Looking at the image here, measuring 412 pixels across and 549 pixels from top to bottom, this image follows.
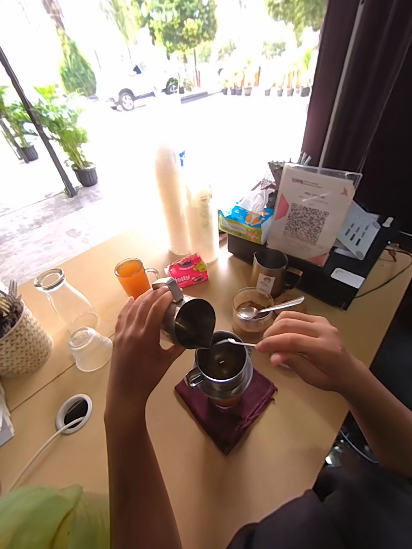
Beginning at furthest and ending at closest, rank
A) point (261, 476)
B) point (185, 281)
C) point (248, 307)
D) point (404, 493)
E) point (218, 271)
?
point (218, 271) → point (185, 281) → point (248, 307) → point (261, 476) → point (404, 493)

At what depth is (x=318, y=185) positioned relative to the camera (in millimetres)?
461

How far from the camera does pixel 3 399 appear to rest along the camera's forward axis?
0.45 m

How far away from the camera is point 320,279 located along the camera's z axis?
545mm

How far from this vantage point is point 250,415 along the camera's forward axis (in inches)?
16.01

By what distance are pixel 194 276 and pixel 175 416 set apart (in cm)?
33.6

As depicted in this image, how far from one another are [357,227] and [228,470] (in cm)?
61.6

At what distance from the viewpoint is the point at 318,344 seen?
0.731ft

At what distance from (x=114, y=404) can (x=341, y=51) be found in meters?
0.97

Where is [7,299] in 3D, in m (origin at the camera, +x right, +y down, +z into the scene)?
(-0.417, 0.052, 0.465)

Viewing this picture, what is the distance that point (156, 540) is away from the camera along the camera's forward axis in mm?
248

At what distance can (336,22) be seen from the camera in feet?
1.91

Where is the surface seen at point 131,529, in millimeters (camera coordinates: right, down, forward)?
(-81, 277, 240)

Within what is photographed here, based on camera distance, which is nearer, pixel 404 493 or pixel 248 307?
pixel 404 493

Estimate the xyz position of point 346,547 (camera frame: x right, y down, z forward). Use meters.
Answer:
(0.120, 0.234, 0.189)

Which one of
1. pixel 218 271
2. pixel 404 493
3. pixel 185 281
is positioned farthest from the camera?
pixel 218 271

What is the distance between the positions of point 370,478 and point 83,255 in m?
0.79

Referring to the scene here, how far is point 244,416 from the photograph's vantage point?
40.3 cm

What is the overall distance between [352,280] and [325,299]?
8.3cm

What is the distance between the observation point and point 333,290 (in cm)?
53.2

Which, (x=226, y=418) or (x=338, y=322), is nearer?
(x=226, y=418)

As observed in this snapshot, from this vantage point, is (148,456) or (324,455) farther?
(324,455)

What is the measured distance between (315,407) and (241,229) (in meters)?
0.44
